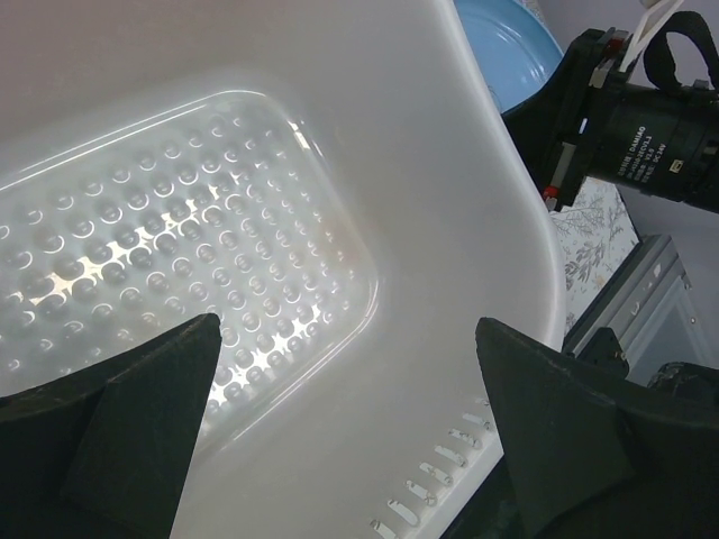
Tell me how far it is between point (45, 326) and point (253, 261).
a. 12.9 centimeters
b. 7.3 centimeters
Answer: a
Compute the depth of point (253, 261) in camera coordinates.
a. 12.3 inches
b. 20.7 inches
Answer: a
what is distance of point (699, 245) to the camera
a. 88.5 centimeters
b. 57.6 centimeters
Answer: b
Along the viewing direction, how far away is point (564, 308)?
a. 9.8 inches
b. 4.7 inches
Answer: a
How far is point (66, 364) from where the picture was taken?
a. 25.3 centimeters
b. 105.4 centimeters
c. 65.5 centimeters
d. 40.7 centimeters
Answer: a
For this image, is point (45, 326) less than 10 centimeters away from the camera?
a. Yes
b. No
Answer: b
